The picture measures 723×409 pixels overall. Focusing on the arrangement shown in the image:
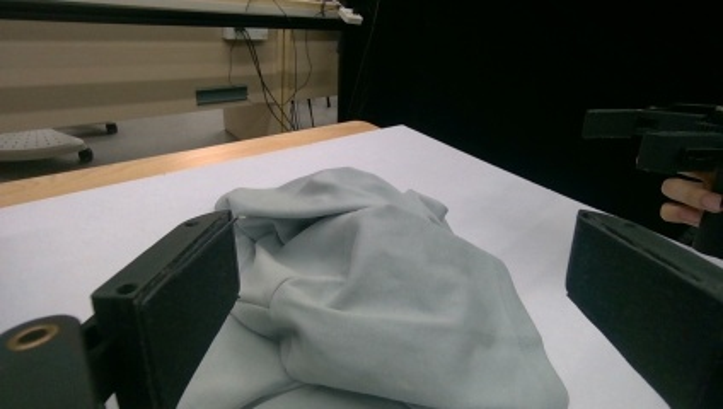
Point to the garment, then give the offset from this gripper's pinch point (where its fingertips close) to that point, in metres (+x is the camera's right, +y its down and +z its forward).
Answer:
(375, 288), offset (-0.002, 0.040, 0.088)

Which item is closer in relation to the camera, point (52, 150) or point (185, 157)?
point (185, 157)

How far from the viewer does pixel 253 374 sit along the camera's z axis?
0.713ft

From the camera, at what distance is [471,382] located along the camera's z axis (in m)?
0.188

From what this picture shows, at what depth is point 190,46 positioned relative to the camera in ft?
4.132

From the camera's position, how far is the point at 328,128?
0.645m

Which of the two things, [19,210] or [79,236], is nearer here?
[79,236]

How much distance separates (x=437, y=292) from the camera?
21.0cm

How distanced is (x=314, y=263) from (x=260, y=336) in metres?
0.059

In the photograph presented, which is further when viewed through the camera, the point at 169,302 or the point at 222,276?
the point at 222,276

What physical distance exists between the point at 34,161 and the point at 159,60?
78.6 cm

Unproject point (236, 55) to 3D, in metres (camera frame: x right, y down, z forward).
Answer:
(-0.458, -0.551, 1.363)

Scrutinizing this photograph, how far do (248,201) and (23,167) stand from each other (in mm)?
1711

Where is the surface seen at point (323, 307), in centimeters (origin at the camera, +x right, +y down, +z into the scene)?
(-1.9, 5.4, 19.0)

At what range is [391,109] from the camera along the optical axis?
1245 mm

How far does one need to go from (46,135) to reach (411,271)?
6.096 ft

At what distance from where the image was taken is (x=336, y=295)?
7.73 inches

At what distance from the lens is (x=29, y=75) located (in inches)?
40.72
